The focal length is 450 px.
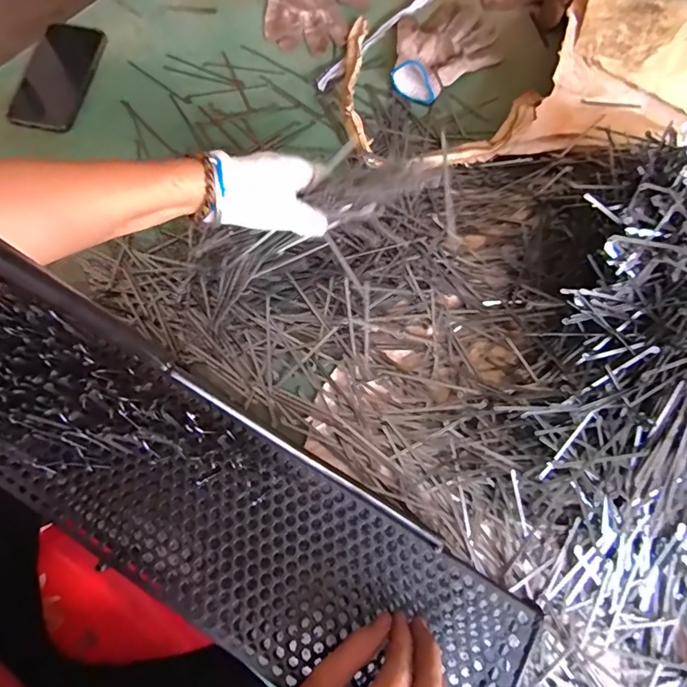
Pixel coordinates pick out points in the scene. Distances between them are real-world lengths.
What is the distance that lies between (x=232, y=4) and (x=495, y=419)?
2.187 ft

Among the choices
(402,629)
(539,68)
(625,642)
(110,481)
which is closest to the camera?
(402,629)

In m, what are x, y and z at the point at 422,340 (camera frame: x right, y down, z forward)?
(0.087, -0.003, 0.499)

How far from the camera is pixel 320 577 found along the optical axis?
1.153 feet

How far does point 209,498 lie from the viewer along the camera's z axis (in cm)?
35.7

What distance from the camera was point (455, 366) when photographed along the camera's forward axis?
0.50 meters

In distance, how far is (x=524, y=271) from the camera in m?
0.52

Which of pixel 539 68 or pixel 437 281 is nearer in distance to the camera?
pixel 437 281

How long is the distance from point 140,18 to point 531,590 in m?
0.84

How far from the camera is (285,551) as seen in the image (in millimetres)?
350

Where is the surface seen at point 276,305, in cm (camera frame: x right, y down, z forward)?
(-7.5, -4.2, 50.1)

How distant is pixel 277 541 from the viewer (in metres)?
0.35

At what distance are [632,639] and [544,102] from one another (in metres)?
0.58

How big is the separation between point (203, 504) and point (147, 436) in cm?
7.1

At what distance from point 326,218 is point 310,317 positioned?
0.395ft

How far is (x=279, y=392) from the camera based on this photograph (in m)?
0.47

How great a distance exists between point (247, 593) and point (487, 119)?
624 millimetres

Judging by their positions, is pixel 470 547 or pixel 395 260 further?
pixel 395 260

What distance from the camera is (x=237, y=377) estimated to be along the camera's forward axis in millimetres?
474

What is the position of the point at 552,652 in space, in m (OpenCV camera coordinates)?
(0.189, 0.280, 0.420)

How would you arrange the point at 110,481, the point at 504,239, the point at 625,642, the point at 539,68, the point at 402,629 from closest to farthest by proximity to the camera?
the point at 402,629, the point at 110,481, the point at 625,642, the point at 504,239, the point at 539,68

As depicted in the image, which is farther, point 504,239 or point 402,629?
point 504,239

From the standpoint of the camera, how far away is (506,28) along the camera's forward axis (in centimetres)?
65.5
